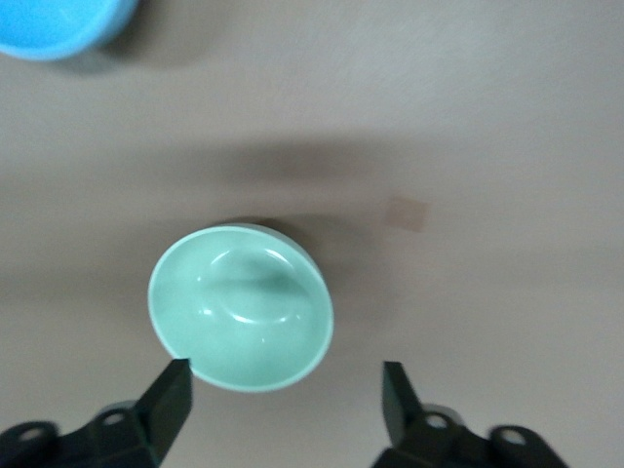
Distance from the fingertips to the blue bowl seen at (40, 29): 271mm.
